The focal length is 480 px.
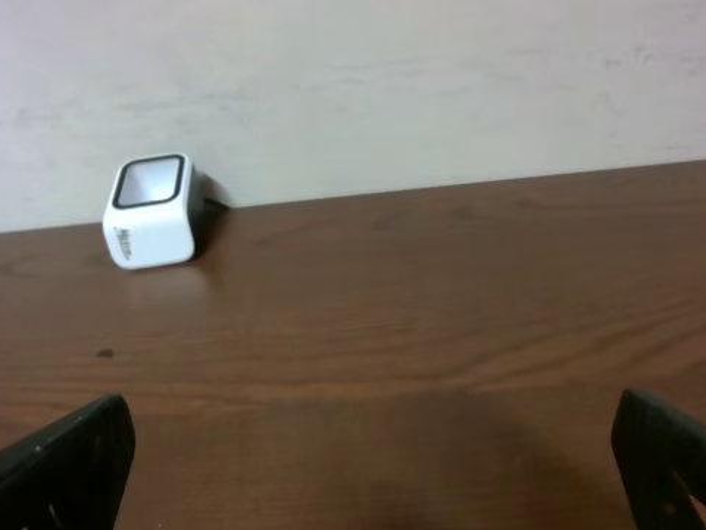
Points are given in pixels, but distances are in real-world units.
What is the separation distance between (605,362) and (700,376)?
0.186ft

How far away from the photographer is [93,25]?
512mm

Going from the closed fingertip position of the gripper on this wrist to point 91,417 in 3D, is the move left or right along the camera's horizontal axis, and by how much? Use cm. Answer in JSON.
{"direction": "left", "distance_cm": 4.8}

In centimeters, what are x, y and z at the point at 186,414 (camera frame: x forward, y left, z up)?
(33.2, 11.5, -10.3)

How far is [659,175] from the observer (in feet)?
1.822

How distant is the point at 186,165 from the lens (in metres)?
0.535

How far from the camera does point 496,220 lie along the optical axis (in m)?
0.515

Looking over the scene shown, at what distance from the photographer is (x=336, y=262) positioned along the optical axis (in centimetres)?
48.1

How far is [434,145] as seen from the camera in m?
0.569

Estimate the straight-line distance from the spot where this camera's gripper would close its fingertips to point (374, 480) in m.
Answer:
0.195

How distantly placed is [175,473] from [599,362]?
0.933ft

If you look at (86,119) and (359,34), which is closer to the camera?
(359,34)

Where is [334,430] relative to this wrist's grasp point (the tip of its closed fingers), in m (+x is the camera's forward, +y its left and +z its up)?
(0.208, 0.014, -0.070)

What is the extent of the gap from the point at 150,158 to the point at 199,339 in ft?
0.842

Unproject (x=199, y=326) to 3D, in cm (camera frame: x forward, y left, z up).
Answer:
(42.0, 13.3, -5.3)

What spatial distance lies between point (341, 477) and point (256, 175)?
1.366 ft

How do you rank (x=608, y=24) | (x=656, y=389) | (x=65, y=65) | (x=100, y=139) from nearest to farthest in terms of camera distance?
(x=656, y=389) < (x=608, y=24) < (x=65, y=65) < (x=100, y=139)

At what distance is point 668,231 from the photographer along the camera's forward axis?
1.477 ft

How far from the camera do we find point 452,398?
1.024 feet

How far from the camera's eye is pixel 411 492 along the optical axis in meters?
0.260

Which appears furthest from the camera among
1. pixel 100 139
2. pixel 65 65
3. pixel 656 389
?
pixel 100 139

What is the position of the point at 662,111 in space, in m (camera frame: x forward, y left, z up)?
(0.539, -0.360, 0.179)

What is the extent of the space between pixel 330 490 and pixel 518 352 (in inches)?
6.42

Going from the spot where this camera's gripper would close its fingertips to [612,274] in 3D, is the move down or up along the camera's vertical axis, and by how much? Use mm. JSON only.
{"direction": "up", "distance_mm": 26}

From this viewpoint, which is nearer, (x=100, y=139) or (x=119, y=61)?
(x=119, y=61)

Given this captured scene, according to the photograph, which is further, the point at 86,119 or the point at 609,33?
the point at 86,119

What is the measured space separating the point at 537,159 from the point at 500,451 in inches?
16.04
